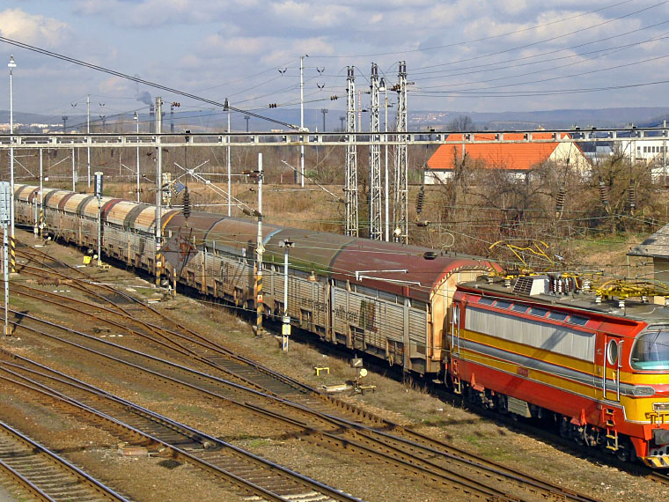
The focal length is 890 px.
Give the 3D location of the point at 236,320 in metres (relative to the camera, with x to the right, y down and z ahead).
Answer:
(-3.37, 2.38, 30.97)

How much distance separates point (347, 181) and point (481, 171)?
13.0 metres

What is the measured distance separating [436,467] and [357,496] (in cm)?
176

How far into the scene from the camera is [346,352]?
25846mm

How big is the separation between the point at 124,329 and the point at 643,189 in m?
28.4

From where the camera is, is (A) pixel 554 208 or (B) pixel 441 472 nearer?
(B) pixel 441 472

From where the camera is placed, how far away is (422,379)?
22.4 meters

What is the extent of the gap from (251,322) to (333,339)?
6.35m

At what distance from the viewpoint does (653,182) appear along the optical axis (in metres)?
47.0

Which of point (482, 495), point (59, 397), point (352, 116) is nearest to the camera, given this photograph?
point (482, 495)

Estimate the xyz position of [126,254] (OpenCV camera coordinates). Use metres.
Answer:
(-9.41, 0.17, 40.88)

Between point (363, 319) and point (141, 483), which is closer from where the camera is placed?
point (141, 483)

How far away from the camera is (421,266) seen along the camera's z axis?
70.8 ft

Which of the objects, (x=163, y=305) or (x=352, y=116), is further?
(x=352, y=116)

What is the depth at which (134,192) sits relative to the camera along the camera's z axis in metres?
73.2

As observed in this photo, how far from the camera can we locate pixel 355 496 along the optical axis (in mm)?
14562

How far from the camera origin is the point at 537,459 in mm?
16568

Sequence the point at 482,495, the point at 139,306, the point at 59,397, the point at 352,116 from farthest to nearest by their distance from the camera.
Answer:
1. the point at 352,116
2. the point at 139,306
3. the point at 59,397
4. the point at 482,495

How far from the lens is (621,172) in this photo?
45.0 meters

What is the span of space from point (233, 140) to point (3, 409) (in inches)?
357

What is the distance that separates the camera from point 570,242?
40.1m

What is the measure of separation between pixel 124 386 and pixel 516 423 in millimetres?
9799

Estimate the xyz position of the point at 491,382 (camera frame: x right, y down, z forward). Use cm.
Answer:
(334, 280, 1887)
